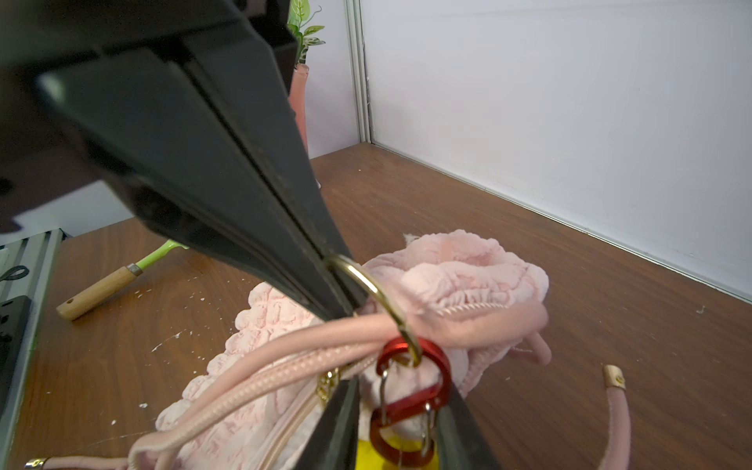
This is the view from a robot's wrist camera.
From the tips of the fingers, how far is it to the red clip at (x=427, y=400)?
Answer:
1.8 cm
